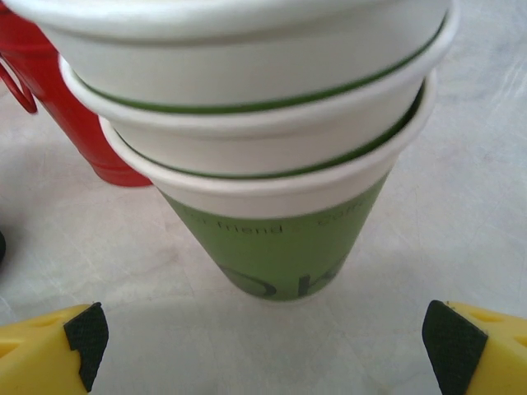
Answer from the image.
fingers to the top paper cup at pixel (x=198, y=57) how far about 7.3 centimeters
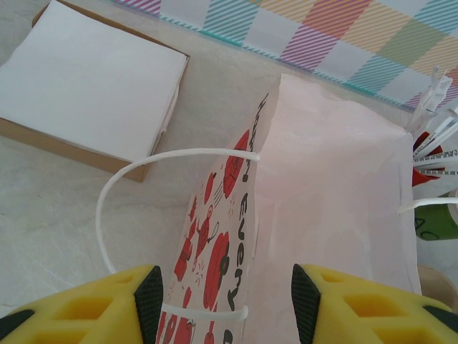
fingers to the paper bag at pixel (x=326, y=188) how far about 21.2 centimeters
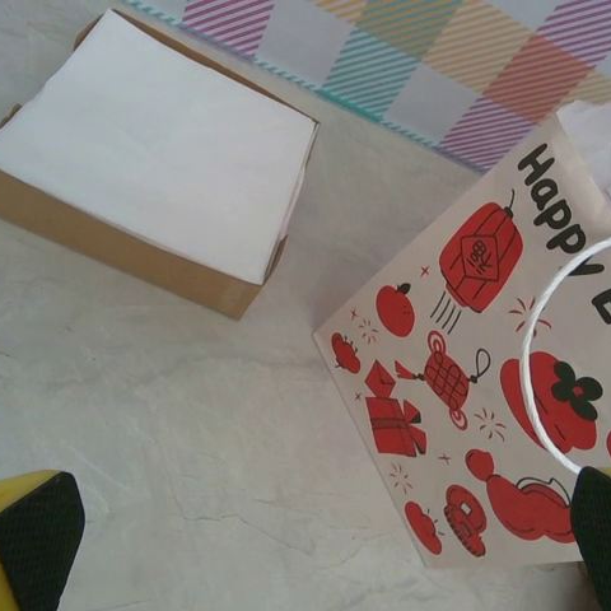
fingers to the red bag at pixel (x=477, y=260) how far about 20.7 centimeters
